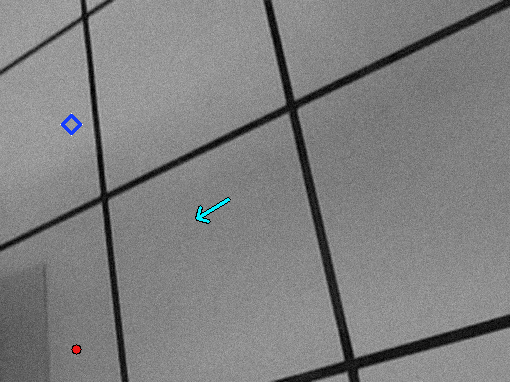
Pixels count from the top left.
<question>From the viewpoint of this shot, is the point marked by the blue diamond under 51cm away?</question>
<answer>Yes.</answer>
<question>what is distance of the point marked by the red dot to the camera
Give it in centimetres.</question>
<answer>30.2cm.</answer>
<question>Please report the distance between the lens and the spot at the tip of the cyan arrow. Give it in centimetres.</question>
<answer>28.3cm.</answer>
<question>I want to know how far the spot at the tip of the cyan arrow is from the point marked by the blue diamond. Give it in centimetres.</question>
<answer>9.7cm.</answer>
